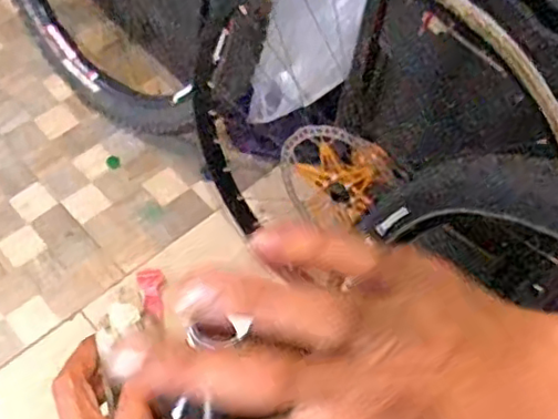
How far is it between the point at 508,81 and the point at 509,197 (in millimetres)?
136

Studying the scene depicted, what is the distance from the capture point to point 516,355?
279mm

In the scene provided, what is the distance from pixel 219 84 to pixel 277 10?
15.6 cm

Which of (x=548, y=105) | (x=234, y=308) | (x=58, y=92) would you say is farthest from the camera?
(x=58, y=92)

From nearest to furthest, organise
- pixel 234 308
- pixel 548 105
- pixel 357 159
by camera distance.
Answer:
pixel 234 308 → pixel 548 105 → pixel 357 159

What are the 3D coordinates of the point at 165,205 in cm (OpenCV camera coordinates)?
(-21.0, -0.7, 127.5)

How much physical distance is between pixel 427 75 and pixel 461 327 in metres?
0.606

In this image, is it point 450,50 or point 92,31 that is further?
point 92,31

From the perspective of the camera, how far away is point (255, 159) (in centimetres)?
128.7

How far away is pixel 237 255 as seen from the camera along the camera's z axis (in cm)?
118.9

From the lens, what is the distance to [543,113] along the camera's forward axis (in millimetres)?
744

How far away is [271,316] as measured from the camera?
0.752 ft

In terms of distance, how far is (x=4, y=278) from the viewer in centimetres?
118.4

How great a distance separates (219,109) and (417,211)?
1.385ft

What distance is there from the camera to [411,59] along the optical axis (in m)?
0.840

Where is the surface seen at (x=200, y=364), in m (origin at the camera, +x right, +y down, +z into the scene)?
(-0.026, 0.051, 0.228)

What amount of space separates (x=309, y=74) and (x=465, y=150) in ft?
1.067

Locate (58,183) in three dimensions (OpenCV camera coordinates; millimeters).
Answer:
(-419, -49, 1304)

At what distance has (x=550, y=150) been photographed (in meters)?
0.762

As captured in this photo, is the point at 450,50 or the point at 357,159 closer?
the point at 450,50

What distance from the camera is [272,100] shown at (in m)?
1.117

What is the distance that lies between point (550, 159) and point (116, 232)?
2.504 ft
